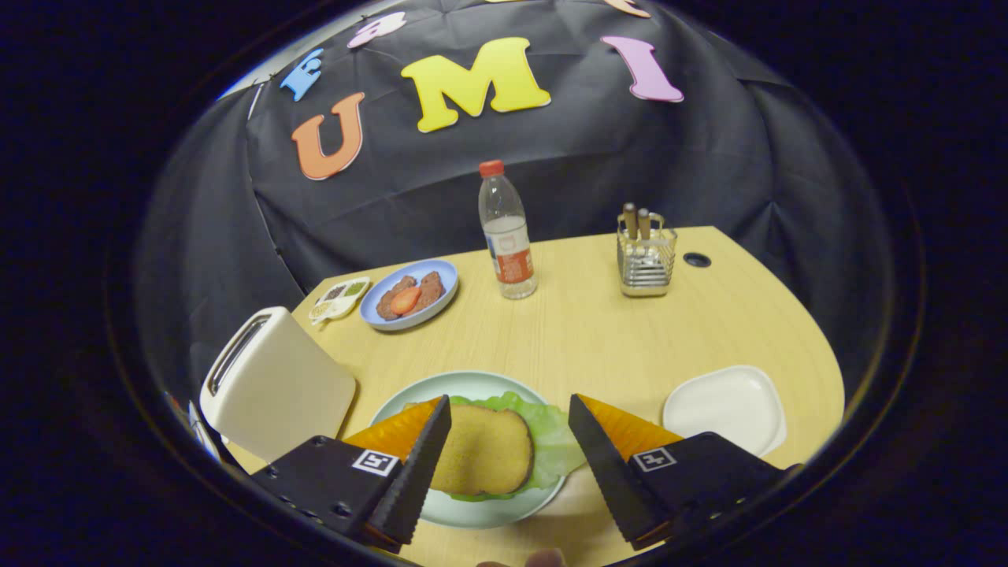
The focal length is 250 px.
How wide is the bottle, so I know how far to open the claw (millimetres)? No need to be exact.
about 62 mm
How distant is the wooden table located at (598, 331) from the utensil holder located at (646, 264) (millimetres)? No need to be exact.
about 133 mm
